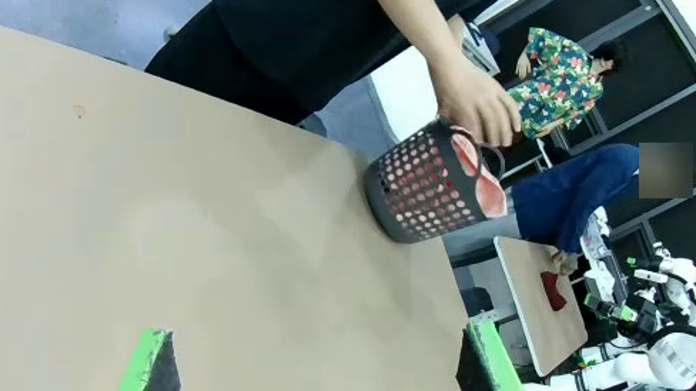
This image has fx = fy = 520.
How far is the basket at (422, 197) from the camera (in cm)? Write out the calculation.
Physical span ≈ 19.9 cm
Opposite edges: (413, 135), (459, 227)
Span in pixels = √((459 - 413)² + (227 - 135)²) = 103 px
Distance = focal length · physical span / span in pixels = 520 · 19.9 / 103 = 100.5 cm
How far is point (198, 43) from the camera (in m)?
0.88
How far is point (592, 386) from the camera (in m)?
1.79
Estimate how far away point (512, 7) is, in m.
4.25
